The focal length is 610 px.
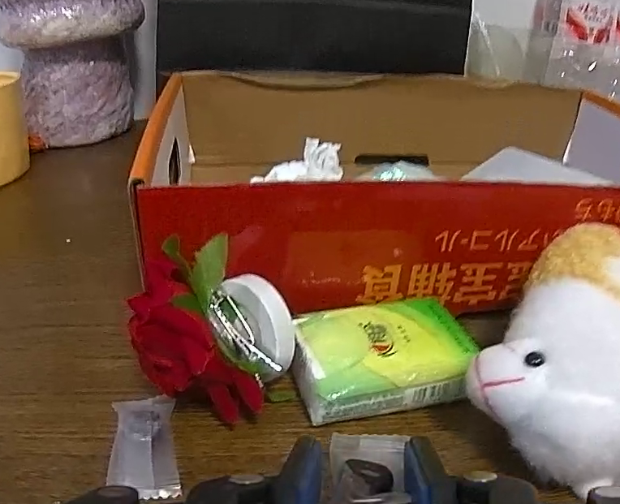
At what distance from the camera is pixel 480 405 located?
7.06 inches

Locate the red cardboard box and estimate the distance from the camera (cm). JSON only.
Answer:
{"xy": [448, 239], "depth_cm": 24.0}

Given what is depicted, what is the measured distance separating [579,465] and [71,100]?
472 mm

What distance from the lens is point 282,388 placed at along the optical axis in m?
0.22

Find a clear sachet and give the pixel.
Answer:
(361,476)

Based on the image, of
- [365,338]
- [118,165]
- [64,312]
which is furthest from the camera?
[118,165]

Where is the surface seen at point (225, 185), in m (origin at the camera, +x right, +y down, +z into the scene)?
(-0.030, -0.024, 0.215)

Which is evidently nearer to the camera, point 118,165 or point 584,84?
point 118,165

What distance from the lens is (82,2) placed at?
0.44 metres

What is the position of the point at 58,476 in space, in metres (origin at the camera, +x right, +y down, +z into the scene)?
(-0.086, 0.073, 0.181)

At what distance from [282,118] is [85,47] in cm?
18.9

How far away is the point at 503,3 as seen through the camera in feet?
1.86

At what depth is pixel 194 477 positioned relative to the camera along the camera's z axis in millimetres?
184

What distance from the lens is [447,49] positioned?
472 mm

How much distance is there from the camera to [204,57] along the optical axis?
471 millimetres

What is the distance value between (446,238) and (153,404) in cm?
13.1

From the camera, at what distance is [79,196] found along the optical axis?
0.40 meters

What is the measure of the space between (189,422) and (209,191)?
0.269ft
